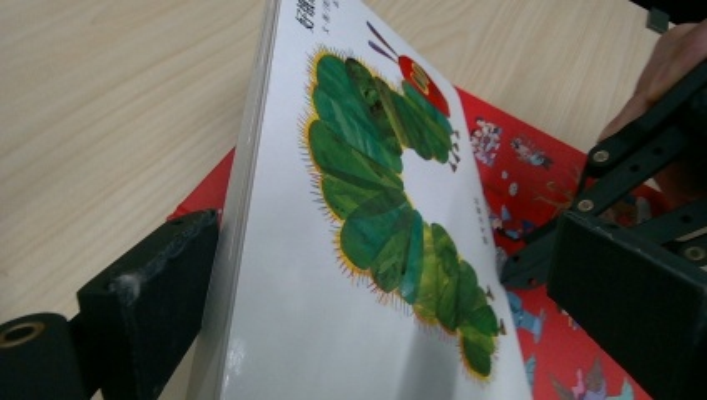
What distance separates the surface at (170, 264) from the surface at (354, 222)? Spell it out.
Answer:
Two inches.
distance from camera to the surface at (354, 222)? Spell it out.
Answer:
Four inches.
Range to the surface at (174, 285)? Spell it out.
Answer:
Three inches.
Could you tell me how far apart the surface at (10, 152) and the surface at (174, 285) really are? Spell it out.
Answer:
Seven inches.
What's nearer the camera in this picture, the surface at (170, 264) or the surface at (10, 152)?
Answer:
The surface at (170, 264).
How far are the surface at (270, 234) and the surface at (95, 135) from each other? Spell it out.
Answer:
Six inches.
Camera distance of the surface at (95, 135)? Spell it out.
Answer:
Seven inches.
